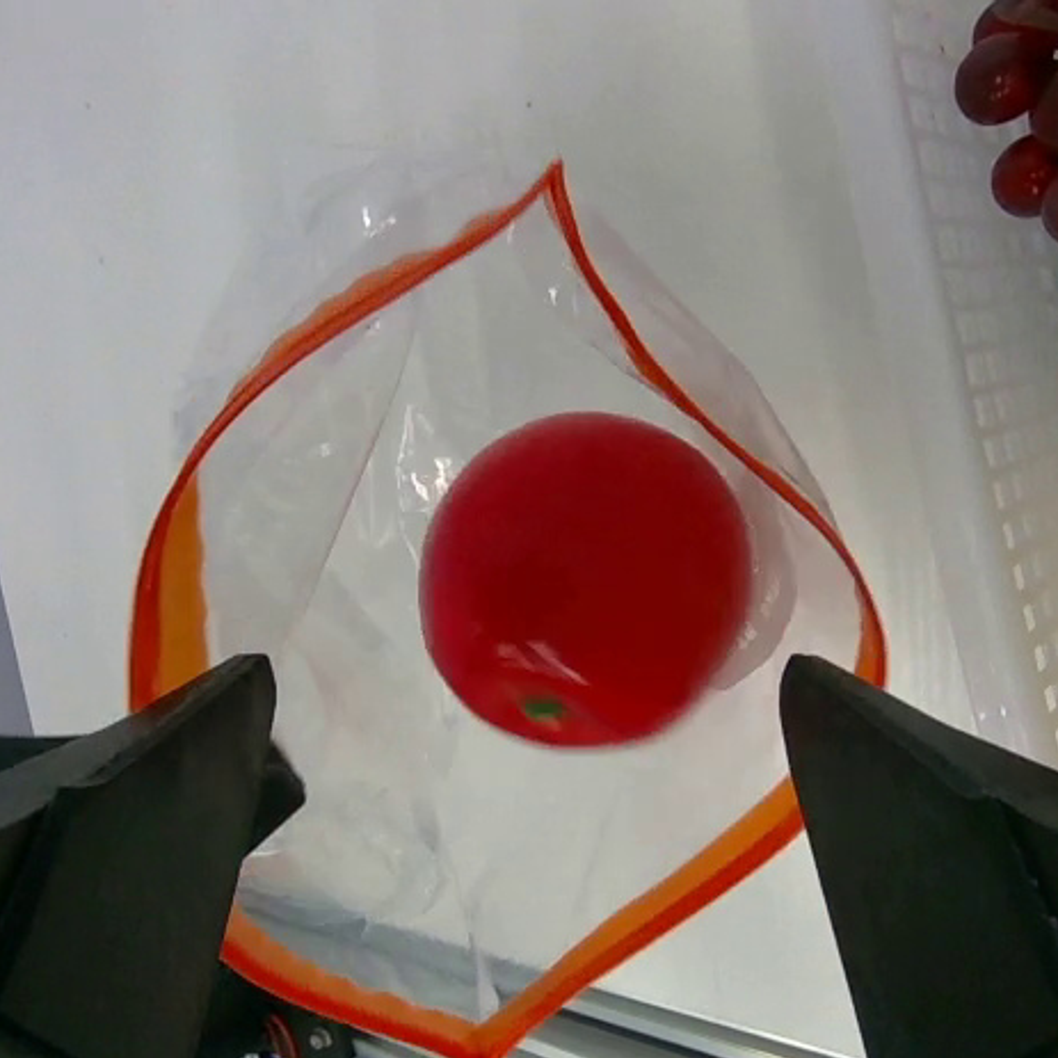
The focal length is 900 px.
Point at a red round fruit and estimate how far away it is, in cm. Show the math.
Position in the image: (1024, 170)
Edges: (994, 163), (1047, 185)
Size in the image = √((1047 − 994)² + (185 − 163)²) = 57 px
Real size ≈ 1.5 cm
Depth = focal length × real size / size in the image = 900 × 1.5 / 57 = 23.7 cm
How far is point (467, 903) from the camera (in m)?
0.48
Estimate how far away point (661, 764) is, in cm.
39.3
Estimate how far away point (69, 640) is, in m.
0.69
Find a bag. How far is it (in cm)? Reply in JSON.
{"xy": [462, 874], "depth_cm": 48.2}
